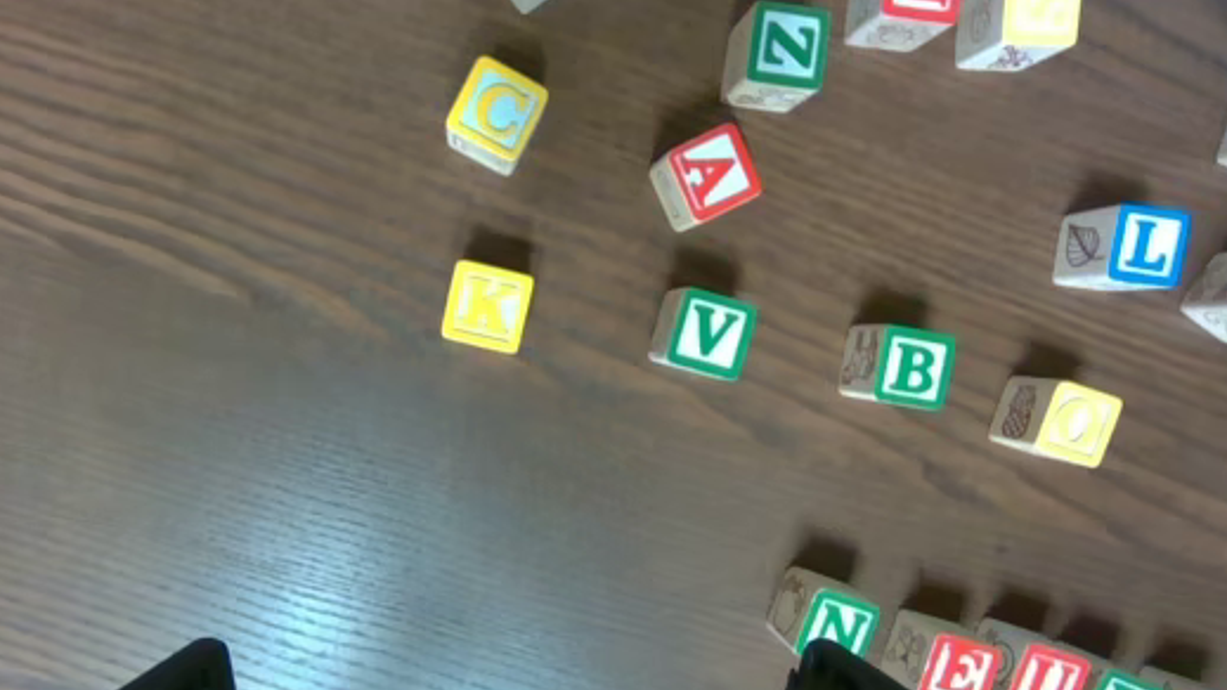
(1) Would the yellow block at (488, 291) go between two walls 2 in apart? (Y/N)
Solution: Y
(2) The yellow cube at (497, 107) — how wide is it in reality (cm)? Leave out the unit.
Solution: 2.9
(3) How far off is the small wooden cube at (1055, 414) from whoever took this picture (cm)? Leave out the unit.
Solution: 30.8
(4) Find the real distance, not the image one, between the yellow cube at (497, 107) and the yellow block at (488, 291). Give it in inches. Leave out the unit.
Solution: 2.7
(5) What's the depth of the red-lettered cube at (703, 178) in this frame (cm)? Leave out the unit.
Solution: 29.0
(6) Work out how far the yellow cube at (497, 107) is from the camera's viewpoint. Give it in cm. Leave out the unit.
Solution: 28.3
